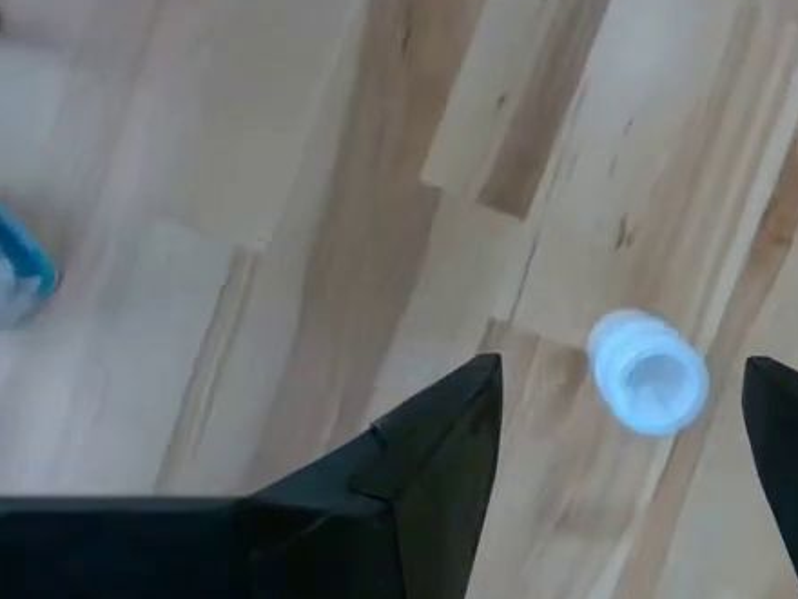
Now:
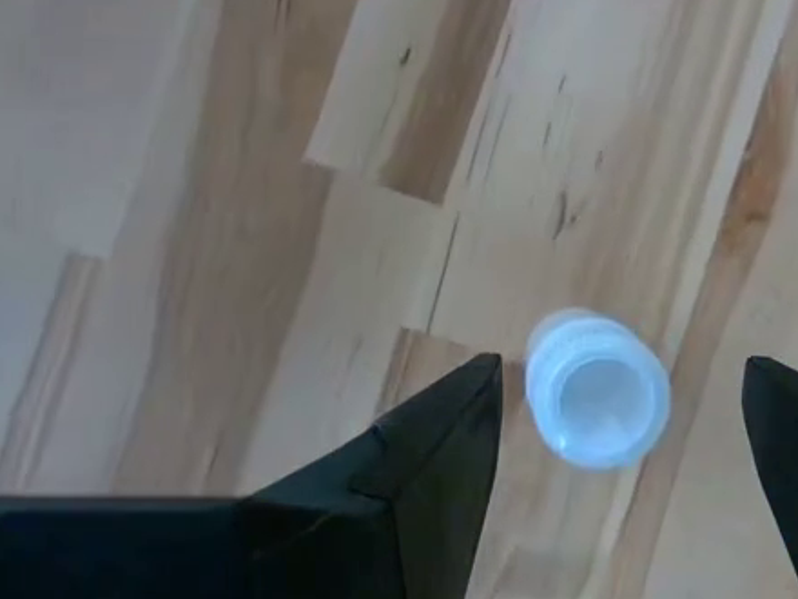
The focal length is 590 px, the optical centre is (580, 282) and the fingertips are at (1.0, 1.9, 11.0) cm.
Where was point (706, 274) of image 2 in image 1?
[736, 285]
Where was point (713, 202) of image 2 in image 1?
[745, 228]
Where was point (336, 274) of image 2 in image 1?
[440, 273]
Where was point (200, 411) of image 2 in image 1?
[331, 378]
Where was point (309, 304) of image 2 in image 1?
[418, 296]
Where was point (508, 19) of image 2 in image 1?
[584, 74]
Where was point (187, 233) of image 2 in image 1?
[326, 236]
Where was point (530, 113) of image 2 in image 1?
[599, 150]
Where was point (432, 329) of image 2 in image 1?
[514, 321]
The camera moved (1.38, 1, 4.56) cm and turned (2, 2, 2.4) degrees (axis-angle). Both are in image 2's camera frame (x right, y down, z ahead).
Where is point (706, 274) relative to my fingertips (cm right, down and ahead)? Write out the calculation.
Match in image 1: (736, 285)
Lens distortion: small
With the camera's turn undone = (736, 285) rotated by (-2, -2, -2.4) degrees = (715, 299)
Disparity in y = 299 - 274 = 25 px
Pixels from centre = 299 - 282 = 17 px
Depth = (focal length * move down - pixels from centre * move ahead) / disparity = (590 * 1 - 17 * 4.56) / 25 = (590 - 77.52) / 25 = 512.48 / 25 = 20.5 cm
Right of the camera = (x - centre x) * depth / focal length = (706 - 580) * 20.5 / 590 = 4.4 cm
Down from the camera = (y - centre y) * depth / focal length = (274 - 282) * 20.5 / 590 = -0.3 cm
Offset = (right, down, depth) - fingertips = (4.4, -0.3, 20.5) - (1.0, 1.9, 11.0) = (3.4, -2.2, 9.5) cm
If I closed now, would that point be between the fingertips? no
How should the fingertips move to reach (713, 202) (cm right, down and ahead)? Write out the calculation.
Match in image 1: (745, 228)
Lens distortion: small
With the camera's turn undone = (745, 228) rotated by (-2, -2, -2.4) degrees = (721, 243)
Disparity in y = 243 - 202 = 41 px
Pixels from centre = 243 - 282 = -39 px
Depth = (focal length * move down - pixels from centre * move ahead) / disparity = (590 * 1 - (-39) * 4.56) / 41 = (590 - (-177.84)) / 41 = 767.84 / 41 = 18.7 cm
Right of the camera = (x - centre x) * depth / focal length = (713 - 580) * 18.7 / 590 = 4.2 cm
Down from the camera = (y - centre y) * depth / focal length = (202 - 282) * 18.7 / 590 = -2.5 cm
Offset = (right, down, depth) - fingertips = (4.2, -2.5, 18.7) - (1.0, 1.9, 11.0) = (3.2, -4.4, 7.7) cm
If I closed now, would that point be between the fingertips? no
